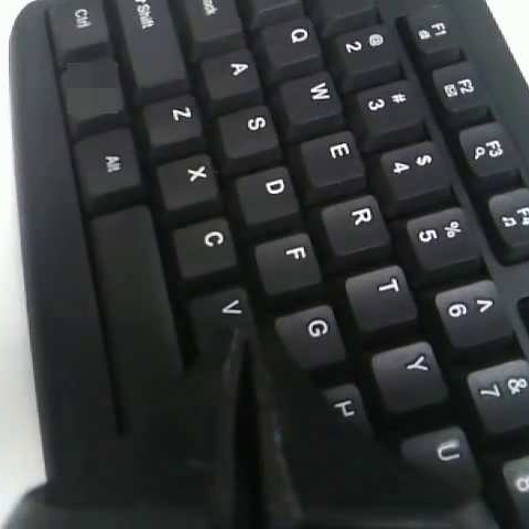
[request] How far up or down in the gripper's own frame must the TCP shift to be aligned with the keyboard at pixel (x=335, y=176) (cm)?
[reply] up 4.1 centimetres
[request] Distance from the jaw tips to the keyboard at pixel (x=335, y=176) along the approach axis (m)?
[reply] 0.034 metres
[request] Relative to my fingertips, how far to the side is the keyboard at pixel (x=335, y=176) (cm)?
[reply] right 2.3 centimetres
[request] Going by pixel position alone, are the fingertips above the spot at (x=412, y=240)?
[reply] no
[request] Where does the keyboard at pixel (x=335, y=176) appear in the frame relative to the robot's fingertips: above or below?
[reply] above
